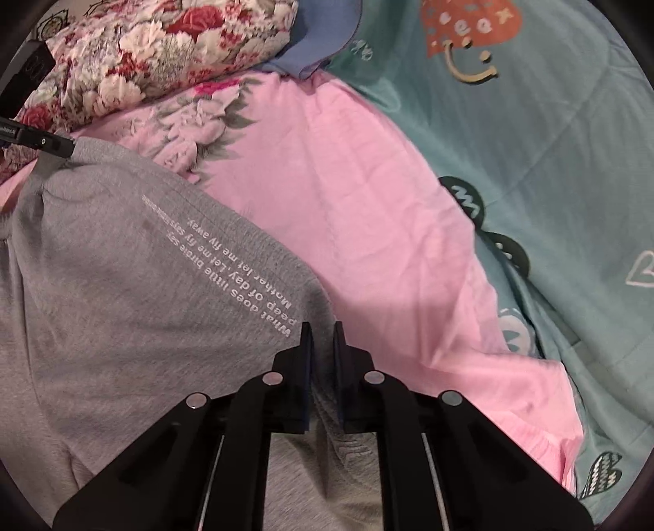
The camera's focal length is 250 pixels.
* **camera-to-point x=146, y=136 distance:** 20.8 cm
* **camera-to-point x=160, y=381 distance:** 12.1 cm
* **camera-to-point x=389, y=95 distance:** 31.1 cm
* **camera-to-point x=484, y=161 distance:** 22.6 cm
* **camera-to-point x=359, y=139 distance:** 24.8 cm
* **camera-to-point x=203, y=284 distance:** 14.3 cm
